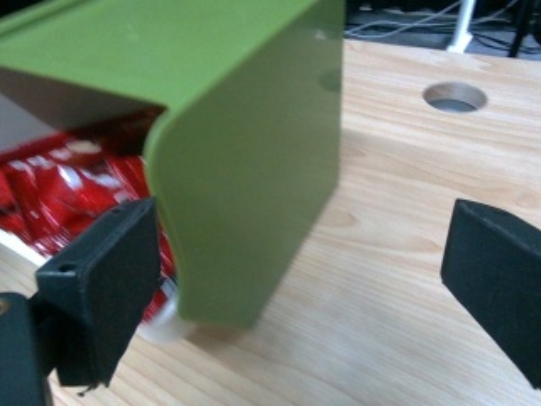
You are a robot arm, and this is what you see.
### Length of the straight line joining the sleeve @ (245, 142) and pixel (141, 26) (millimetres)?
77mm.

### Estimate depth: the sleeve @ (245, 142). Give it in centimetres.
12.8cm.

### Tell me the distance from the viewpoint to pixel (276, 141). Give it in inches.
5.9in.

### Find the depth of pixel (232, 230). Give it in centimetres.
13.6cm.

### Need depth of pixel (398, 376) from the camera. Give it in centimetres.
16.4cm.

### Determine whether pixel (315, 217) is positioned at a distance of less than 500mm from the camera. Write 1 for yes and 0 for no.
1

